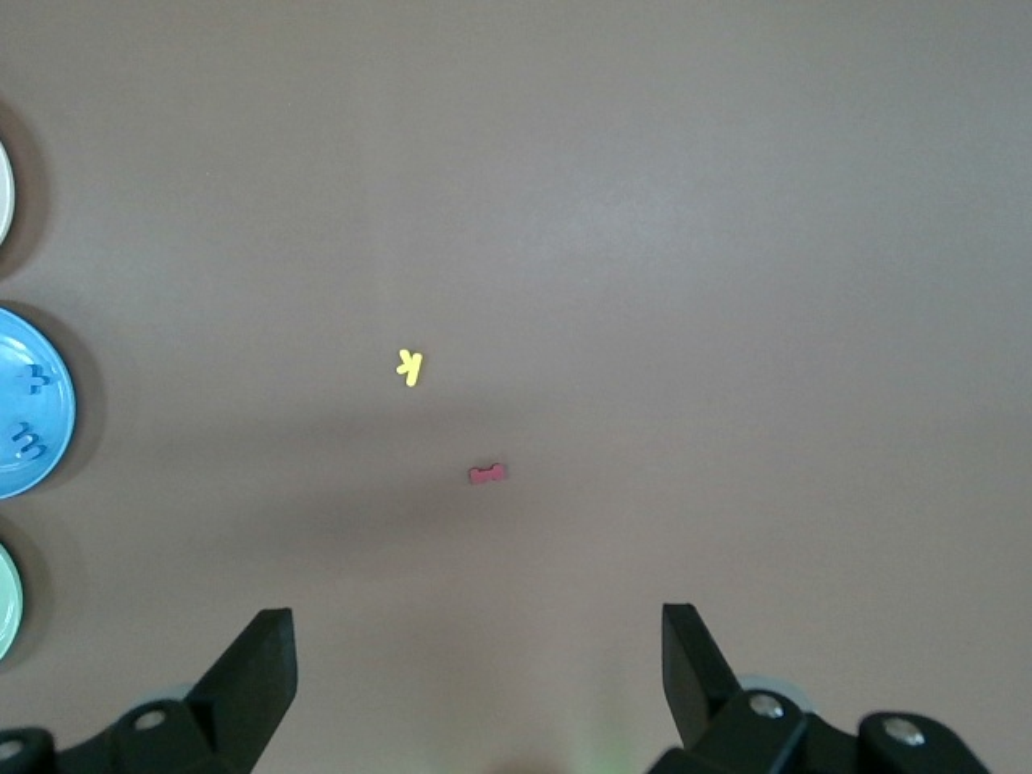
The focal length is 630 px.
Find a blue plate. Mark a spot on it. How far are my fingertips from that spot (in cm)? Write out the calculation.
Where the fingertips would meet: at (478, 616), depth ≈ 16.4 cm
Blue plate: at (37, 395), depth ≈ 61.7 cm
Ahead = object depth − fingertip depth = 61.7 − 16.4 = 45.3 cm
Right of the fingertips ≈ -47.0 cm
Down from the fingertips ≈ -5.4 cm
Total distance = √(ahead² + right² + down²) = √(45.3² + (-47.0)² + (-5.4)²) = 65.5 cm
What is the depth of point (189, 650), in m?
0.67
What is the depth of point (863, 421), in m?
0.63
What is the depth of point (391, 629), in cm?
66.3
